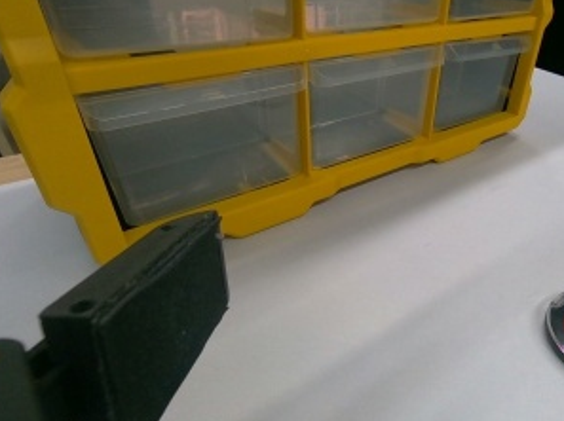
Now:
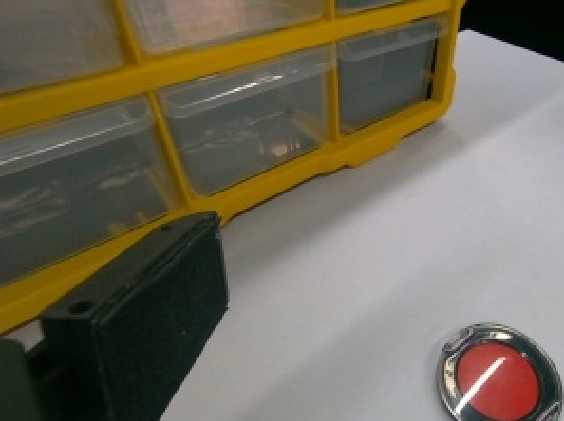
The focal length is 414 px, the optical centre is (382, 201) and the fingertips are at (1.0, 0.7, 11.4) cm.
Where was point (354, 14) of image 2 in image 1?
[461, 21]
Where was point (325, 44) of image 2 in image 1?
[435, 44]
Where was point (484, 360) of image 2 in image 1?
out of view
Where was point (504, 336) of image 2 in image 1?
out of view
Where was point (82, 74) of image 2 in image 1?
[259, 40]
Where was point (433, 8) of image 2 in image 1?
[521, 26]
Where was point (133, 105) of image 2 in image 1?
[292, 70]
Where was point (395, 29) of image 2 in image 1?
[489, 40]
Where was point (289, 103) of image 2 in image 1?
[382, 104]
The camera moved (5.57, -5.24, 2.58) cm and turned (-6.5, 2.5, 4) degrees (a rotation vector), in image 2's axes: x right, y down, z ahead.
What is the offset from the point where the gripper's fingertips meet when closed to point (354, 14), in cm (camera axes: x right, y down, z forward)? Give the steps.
Same point in image 1: (461, 21)
Lens distortion: small
Without the rotation = (461, 21) rotated by (6.5, -2.5, -4) degrees = (431, -41)
Shift in x = 431 - 354 = 77 px
Pixels from centre = 431 - 382 = 49 px
Depth = (focal length * move right - pixels from centre * move ahead) / shift = (414 * 5.57 - 49 * 2.58) / 77 = (2305.98 - 126.42) / 77 = 2179.56 / 77 = 28.3 cm
Right of the camera = (x - centre x) * depth / focal length = (354 - 382) * 28.3 / 414 = -1.9 cm
Down from the camera = (y - centre y) * depth / focal length = (14 - 201) * 28.3 / 414 = -12.8 cm
Offset = (right, down, depth) - fingertips = (-1.9, -12.8, 28.3) - (1.0, 0.7, 11.4) = (-2.9, -13.5, 16.9) cm
Between the fingers? no
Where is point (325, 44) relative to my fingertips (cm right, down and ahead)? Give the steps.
Same point in image 1: (435, 44)
Lens distortion: small
Without the rotation = (435, 44) rotated by (6.5, -2.5, -4) degrees = (406, -14)
Shift in x = 406 - 325 = 81 px
Pixels from centre = 406 - 382 = 24 px
Depth = (focal length * move right - pixels from centre * move ahead) / shift = (414 * 5.57 - 24 * 2.58) / 81 = (2305.98 - 61.92) / 81 = 2244.06 / 81 = 27.7 cm
Right of the camera = (x - centre x) * depth / focal length = (325 - 382) * 27.7 / 414 = -3.8 cm
Down from the camera = (y - centre y) * depth / focal length = (44 - 201) * 27.7 / 414 = -10.5 cm
Offset = (right, down, depth) - fingertips = (-3.8, -10.5, 27.7) - (1.0, 0.7, 11.4) = (-4.8, -11.2, 16.3) cm
Between the fingers? no
